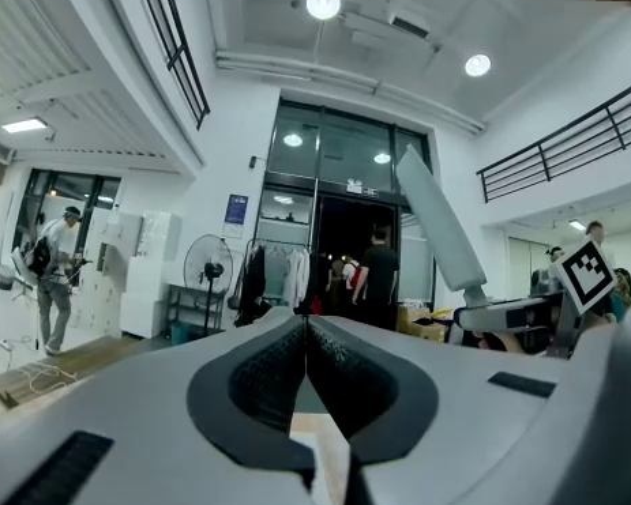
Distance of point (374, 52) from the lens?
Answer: The camera is 310.3 cm from point (374, 52).
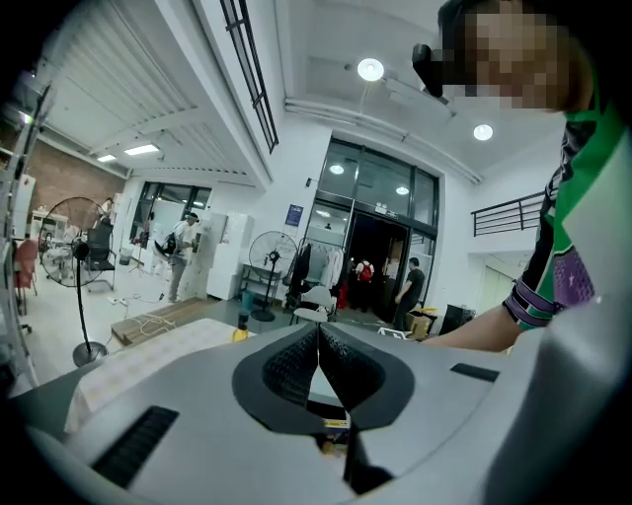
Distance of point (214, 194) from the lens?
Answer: The camera is 312.4 cm from point (214, 194).
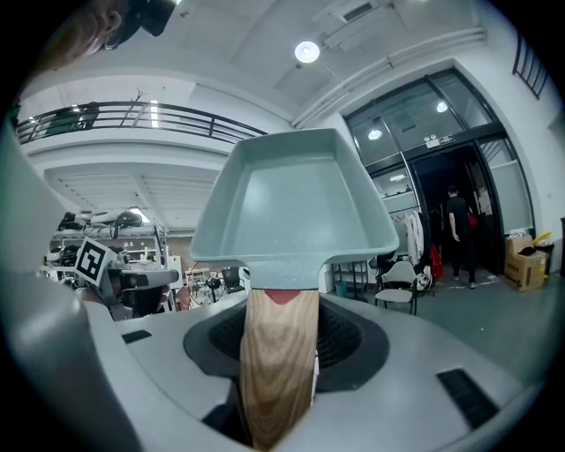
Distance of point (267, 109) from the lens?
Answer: The camera is 314.9 cm from point (267, 109).
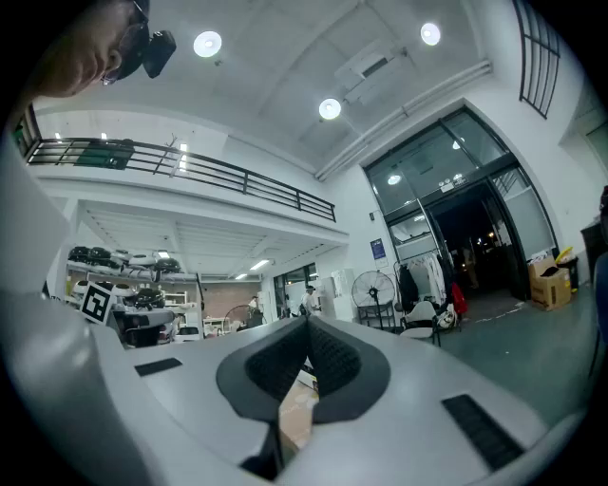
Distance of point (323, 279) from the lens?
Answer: The camera is 397.7 cm from point (323, 279).
